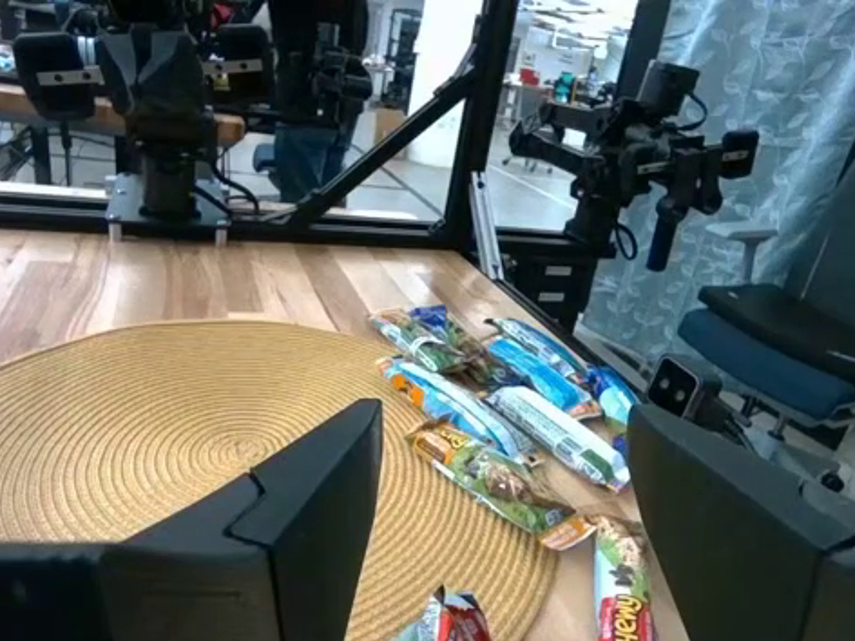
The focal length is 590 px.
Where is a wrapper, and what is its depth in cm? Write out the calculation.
Location: (493, 478)
Edges: (421, 429), (583, 539)
Size in pixels = √((583 - 421)² + (539 - 429)²) = 196 px
Actual size ≈ 12.0 cm
Distance from the camera = focal length · actual size / size in pixels = 590 · 12.0 / 196 = 36.1 cm
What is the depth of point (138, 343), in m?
0.42
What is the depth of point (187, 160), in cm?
62.9
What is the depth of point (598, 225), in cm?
93.2
